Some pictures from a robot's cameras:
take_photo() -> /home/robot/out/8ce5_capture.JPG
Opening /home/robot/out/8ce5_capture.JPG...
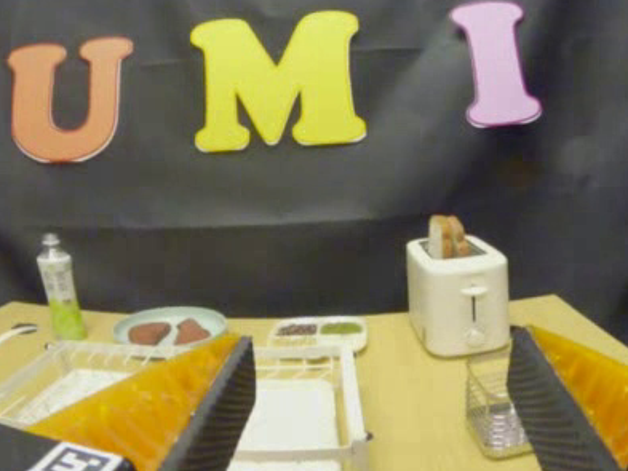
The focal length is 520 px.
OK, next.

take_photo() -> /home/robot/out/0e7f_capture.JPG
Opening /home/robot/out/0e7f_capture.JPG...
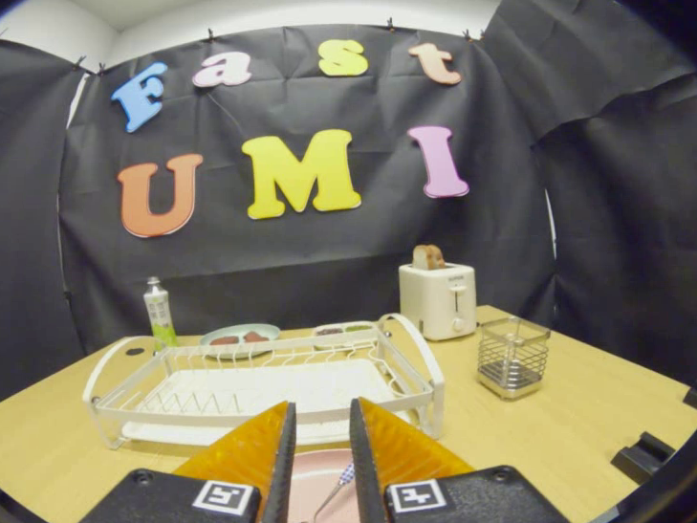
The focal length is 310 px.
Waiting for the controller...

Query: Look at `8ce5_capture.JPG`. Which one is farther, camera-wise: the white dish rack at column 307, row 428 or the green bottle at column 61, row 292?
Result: The green bottle, I'd say.
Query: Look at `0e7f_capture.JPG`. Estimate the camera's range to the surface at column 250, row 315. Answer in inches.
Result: Estimated at 34.0 inches.
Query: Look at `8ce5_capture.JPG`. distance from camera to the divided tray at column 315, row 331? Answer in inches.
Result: Approximately 33.0 inches.
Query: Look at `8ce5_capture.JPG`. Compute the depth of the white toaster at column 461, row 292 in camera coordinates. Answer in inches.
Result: 26.9 inches or so.
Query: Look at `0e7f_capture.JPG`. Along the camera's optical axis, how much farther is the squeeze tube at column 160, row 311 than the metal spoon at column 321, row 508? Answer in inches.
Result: 16.8 inches.
